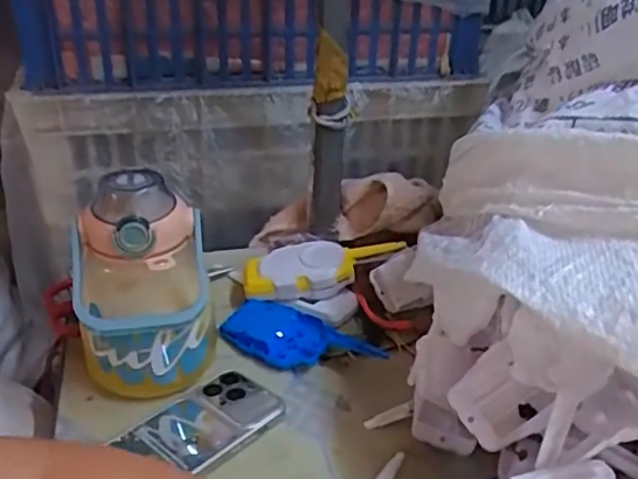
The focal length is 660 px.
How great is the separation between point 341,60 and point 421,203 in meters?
0.169

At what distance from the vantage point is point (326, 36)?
1.985 ft

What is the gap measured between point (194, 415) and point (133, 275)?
139 millimetres

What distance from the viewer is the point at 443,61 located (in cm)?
86.6

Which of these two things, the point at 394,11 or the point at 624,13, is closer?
the point at 624,13

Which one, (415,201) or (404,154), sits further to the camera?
(404,154)

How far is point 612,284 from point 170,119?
60.4 cm

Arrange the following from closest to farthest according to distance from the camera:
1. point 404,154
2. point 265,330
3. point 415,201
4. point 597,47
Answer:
point 597,47 → point 265,330 → point 415,201 → point 404,154

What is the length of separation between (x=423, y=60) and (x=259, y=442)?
21.62 inches

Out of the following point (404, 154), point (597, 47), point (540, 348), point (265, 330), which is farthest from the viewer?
point (404, 154)

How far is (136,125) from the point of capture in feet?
2.683

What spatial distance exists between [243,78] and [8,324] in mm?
481

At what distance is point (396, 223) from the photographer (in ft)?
2.290

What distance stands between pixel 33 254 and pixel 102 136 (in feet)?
0.700

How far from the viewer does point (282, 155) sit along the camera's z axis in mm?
884

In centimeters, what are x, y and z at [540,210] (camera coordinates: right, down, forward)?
(13.7, -1.8, 40.9)

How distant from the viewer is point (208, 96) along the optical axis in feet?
2.712

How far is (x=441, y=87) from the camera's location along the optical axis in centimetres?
85.9

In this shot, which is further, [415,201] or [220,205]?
[220,205]

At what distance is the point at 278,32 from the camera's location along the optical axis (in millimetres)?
836

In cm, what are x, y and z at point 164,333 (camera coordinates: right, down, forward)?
(-12.1, 7.4, 51.9)

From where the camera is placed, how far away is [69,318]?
2.077 ft

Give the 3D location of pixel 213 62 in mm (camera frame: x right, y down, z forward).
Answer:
(-134, -225, 841)
